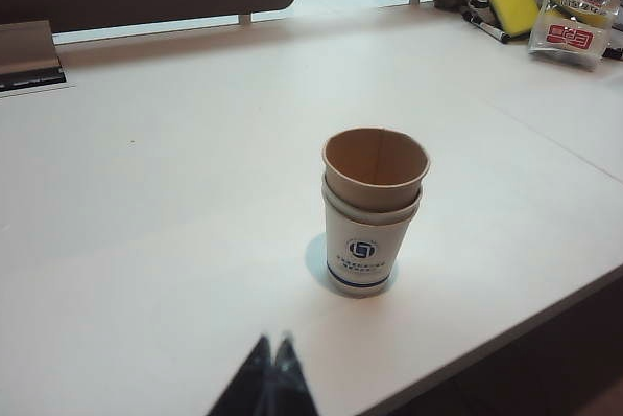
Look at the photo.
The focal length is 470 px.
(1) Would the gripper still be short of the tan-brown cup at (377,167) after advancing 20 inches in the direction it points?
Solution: nope
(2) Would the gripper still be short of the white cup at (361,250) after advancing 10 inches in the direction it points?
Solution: nope
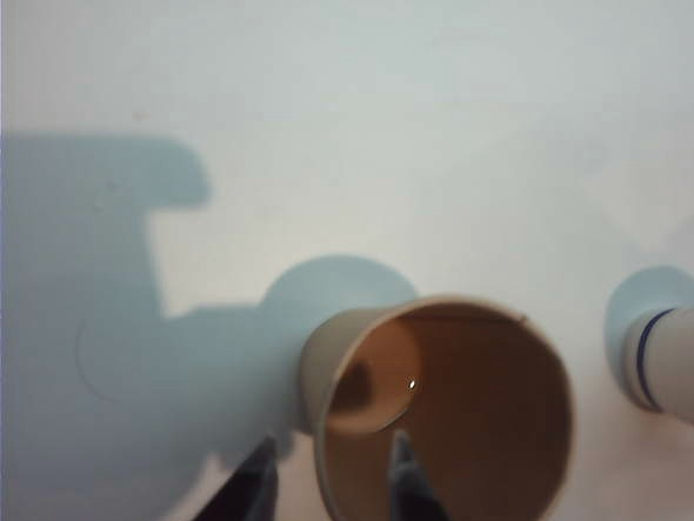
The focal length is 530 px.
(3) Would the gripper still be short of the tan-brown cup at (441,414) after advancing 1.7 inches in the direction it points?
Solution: yep
